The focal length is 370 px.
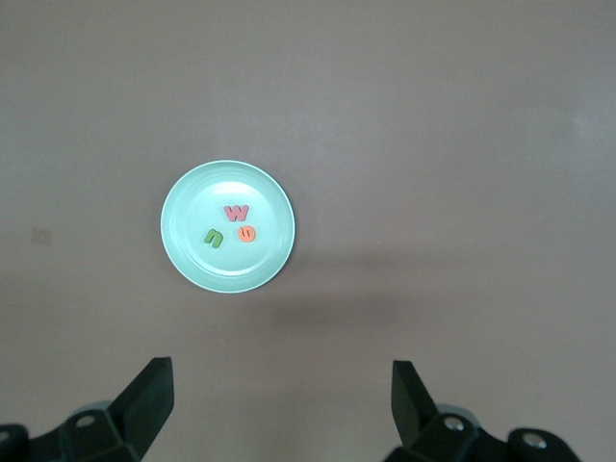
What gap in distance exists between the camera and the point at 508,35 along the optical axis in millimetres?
541

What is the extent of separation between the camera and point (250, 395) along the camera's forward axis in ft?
1.994

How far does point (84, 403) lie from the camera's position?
0.609 metres

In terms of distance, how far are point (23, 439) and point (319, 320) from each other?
0.506 meters

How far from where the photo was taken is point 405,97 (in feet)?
1.811

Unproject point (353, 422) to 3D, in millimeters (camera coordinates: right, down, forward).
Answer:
(72, 314, 614)

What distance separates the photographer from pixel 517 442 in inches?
3.78

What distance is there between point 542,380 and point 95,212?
0.763 metres

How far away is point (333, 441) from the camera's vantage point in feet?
2.028

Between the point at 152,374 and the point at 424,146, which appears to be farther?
the point at 424,146

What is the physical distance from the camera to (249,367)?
0.602 metres

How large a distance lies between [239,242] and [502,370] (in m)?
0.473

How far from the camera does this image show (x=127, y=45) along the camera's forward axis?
543mm

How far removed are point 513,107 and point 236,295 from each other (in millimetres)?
510

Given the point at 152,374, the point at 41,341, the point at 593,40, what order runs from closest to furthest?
1. the point at 152,374
2. the point at 593,40
3. the point at 41,341

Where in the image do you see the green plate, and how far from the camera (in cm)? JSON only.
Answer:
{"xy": [187, 250], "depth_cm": 57.3}

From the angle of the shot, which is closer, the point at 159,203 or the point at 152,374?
the point at 152,374

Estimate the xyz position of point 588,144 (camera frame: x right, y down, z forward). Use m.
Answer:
(0.423, -0.133, 0.560)
